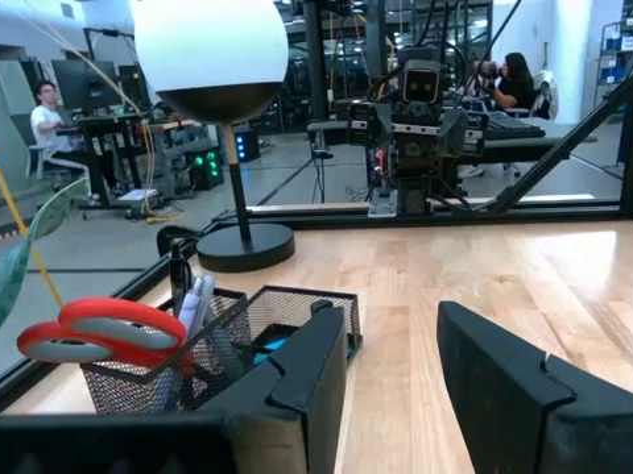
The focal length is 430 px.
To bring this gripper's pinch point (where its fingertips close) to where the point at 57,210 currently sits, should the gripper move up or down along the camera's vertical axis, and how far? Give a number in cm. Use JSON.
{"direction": "up", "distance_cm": 3.3}

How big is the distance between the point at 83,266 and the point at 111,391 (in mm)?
3491

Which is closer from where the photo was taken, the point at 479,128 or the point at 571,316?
the point at 571,316

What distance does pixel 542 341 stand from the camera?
0.39 meters

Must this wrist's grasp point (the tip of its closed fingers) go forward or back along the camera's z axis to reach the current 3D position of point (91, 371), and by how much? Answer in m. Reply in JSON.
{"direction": "forward", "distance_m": 0.145}

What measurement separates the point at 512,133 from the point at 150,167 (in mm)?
4547

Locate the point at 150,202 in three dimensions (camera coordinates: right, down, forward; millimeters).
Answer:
(-1780, -378, 4767)

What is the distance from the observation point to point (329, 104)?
130.9 centimetres

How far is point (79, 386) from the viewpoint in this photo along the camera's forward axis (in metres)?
0.41

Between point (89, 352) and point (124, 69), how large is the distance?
552.2 cm

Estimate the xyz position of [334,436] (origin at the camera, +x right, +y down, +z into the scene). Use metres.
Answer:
(0.004, 0.041, 0.086)

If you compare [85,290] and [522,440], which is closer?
[522,440]

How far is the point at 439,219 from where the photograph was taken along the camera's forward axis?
28.87 inches

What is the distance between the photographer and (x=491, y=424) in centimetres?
7.2

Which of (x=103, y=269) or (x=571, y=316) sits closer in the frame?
(x=571, y=316)

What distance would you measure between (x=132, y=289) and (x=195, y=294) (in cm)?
29.9

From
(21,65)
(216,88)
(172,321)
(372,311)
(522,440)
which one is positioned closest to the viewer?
(522,440)

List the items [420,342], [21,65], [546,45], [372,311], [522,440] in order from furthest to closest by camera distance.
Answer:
[21,65] → [546,45] → [372,311] → [420,342] → [522,440]

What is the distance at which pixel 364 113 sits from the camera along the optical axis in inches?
22.53

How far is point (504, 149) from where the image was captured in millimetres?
1153

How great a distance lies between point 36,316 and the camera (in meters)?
2.60

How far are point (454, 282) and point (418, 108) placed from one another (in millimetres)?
237

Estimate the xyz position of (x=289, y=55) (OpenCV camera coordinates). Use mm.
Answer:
(-37, -259, 615)

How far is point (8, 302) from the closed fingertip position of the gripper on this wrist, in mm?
186

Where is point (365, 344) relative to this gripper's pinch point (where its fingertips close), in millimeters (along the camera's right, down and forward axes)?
(31, 87, 313)

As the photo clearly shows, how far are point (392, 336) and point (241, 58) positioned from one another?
38.5cm

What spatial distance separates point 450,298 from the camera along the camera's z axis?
1.606 feet
